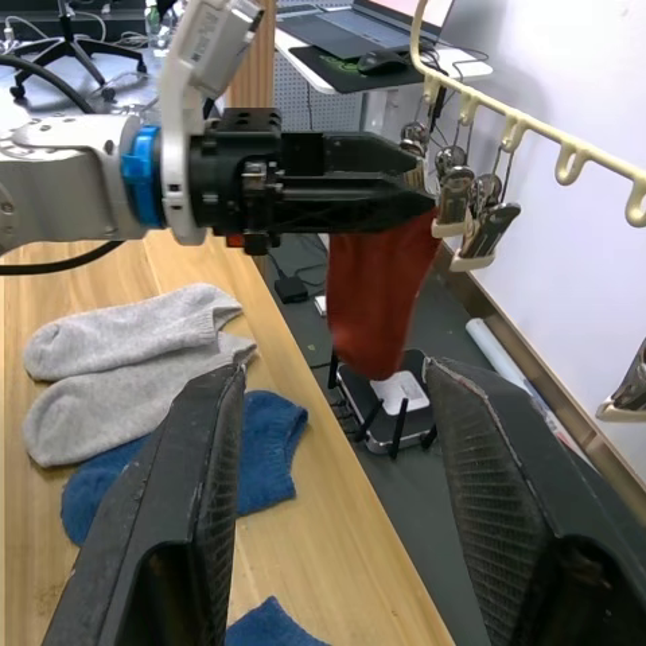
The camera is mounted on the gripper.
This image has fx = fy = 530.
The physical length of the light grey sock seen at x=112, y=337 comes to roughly 7.5 in.
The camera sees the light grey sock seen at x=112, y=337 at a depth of 18.3 in.
